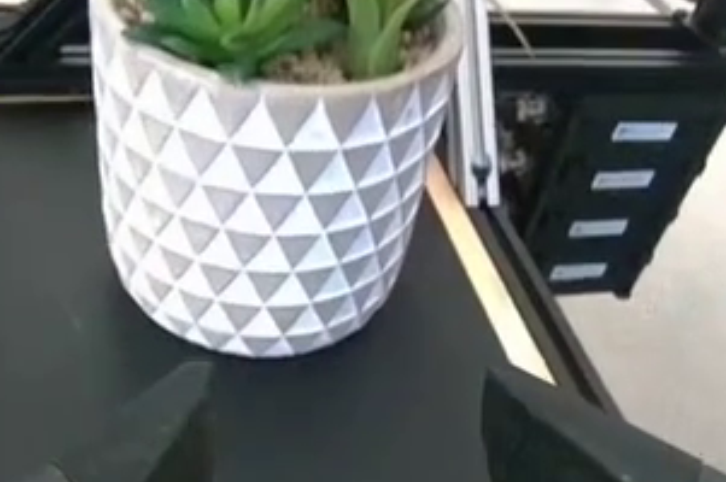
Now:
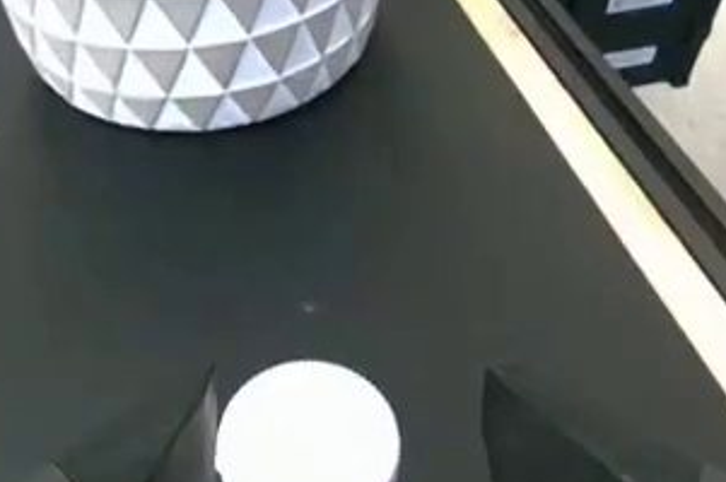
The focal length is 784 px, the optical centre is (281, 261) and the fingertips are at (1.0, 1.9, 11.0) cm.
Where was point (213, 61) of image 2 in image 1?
[260, 282]
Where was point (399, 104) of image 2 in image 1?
[407, 340]
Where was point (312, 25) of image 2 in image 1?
[346, 268]
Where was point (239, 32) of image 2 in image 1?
[286, 266]
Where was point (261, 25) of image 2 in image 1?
[305, 264]
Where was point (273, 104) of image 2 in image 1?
[302, 321]
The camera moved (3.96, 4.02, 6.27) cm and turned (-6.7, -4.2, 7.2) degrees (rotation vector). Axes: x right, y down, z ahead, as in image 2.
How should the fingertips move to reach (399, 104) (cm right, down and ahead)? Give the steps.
Match in image 1: (407, 340)
Lens distortion: small
With the camera's turn undone = (407, 340) rotated by (6.7, 4.2, -7.2) degrees = (469, 229)
Disparity in y = 229 - 104 = 125 px
Pixels from centre = 229 - 261 = -32 px
Depth = (focal length * move down - pixels from centre * move ahead) / disparity = (784 * 4.02 - (-32) * 6.27) / 125 = (3151.68 - (-200.64)) / 125 = 3352.32 / 125 = 26.8 cm
Right of the camera = (x - centre x) * depth / focal length = (399 - 281) * 26.8 / 784 = 4.0 cm
Down from the camera = (y - centre y) * depth / focal length = (104 - 261) * 26.8 / 784 = -5.4 cm
Offset = (right, down, depth) - fingertips = (4.0, -5.4, 26.8) - (1.0, 1.9, 11.0) = (3.0, -7.3, 15.8) cm
Would the fingertips close on that exact spot? no
